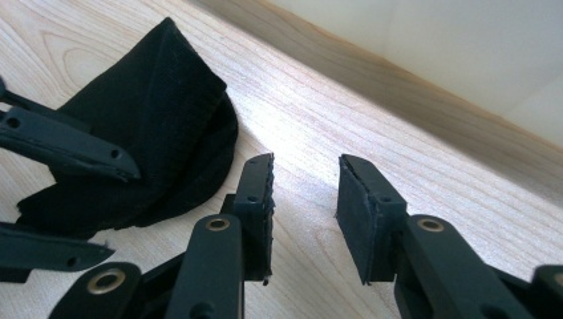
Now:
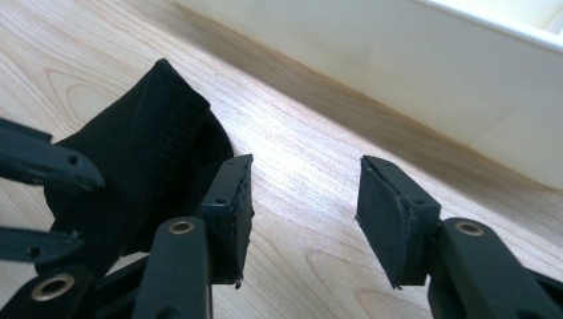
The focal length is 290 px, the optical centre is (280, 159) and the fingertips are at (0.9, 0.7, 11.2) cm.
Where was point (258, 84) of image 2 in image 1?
[267, 48]
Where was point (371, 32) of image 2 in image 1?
out of view
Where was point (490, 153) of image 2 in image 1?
[528, 125]
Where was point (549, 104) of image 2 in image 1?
out of view
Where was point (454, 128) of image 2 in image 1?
[488, 95]
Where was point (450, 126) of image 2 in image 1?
[483, 94]
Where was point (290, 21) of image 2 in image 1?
out of view
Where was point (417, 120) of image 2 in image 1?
[444, 88]
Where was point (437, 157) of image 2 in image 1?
[464, 130]
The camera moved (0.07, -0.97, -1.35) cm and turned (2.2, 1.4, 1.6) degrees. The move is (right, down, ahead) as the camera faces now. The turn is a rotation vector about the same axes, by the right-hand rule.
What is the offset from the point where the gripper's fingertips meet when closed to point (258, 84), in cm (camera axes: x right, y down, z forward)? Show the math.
Match in image 1: (267, 48)
Lens distortion: small
With the camera's turn undone = (267, 48) rotated by (-2.2, -1.4, -1.6) degrees = (257, 61)
Disparity in y = 61 − 84 = -23 px
Pixels from centre = 61 − 159 = -98 px
Depth = (focal length × move down − pixels from centre × move ahead) / disparity = (290 × (-0.97) − (-98) × (-1.35)) / (-23) = (-281.3 − 132.3) / (-23) = -413.6 / (-23) = 18.0 cm
Right of the camera = (x − centre x) × depth / focal length = (258 − 280) × 18.0 / 290 = -1.4 cm
Down from the camera = (y − centre y) × depth / focal length = (84 − 159) × 18.0 / 290 = -4.7 cm
Offset = (right, down, depth) − fingertips = (-1.4, -4.7, 18.0) − (0.9, 0.7, 11.2) = (-2.3, -5.4, 6.8) cm
Between the fingers? no
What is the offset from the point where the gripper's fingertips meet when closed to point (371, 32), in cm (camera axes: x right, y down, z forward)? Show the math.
Match in image 1: out of view, so can't triangulate
Depth by eye ≈ 11.2 cm
Right of the camera = (x − centre x) × depth / focal length = (371 − 280) × 11.2 / 290 = 3.5 cm
Down from the camera = (y − centre y) × depth / focal length = (32 − 159) × 11.2 / 290 = -4.9 cm
Offset = (right, down, depth) − fingertips = (3.5, -4.9, 11.2) − (0.9, 0.7, 11.2) = (2.6, -5.6, 0.0) cm
Between the fingers? no
